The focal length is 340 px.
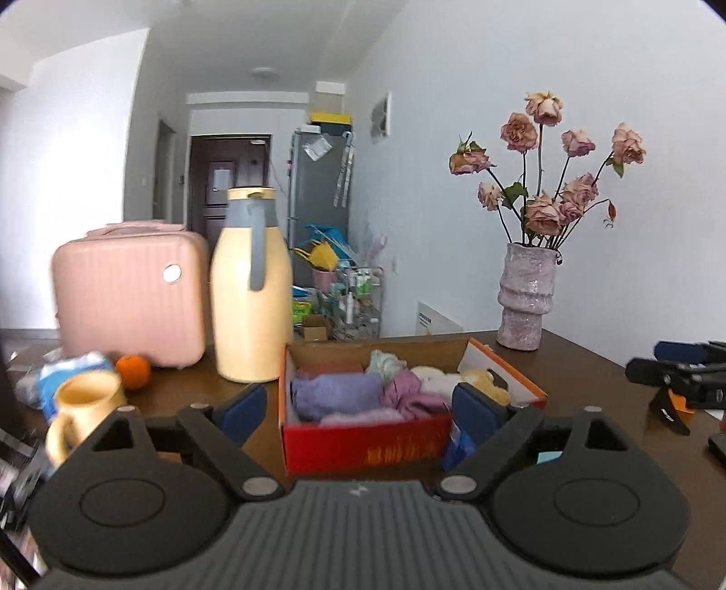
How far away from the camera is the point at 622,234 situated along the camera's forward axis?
62.3 cm

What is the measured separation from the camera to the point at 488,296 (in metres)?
1.22

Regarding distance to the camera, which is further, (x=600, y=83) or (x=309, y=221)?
(x=309, y=221)

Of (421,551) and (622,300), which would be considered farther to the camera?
(622,300)

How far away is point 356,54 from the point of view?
2.55 m

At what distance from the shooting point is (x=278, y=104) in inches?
156.38

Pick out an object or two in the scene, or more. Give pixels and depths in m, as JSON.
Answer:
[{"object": "pink cloth", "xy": [409, 395], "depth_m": 0.427}, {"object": "orange cardboard box", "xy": [363, 447], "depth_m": 0.334}, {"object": "yellow thermos jug", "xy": [252, 290], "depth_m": 0.486}, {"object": "purple knit cloth", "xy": [333, 395], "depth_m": 0.432}, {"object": "mint cloth", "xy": [385, 362], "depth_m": 0.513}]

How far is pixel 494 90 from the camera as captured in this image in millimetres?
1024

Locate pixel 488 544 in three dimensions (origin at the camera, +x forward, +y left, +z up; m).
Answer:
(0.041, -0.020, -0.038)

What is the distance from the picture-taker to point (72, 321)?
0.43m

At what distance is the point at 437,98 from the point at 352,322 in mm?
1500

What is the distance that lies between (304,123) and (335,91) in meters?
1.11

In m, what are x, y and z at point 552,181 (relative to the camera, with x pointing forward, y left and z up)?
(0.835, -0.562, 0.359)

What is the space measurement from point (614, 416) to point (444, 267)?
1147 millimetres

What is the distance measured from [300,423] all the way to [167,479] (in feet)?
1.20

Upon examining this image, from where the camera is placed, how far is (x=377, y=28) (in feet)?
6.72

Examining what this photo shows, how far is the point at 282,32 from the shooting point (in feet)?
7.33

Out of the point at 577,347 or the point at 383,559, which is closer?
the point at 383,559
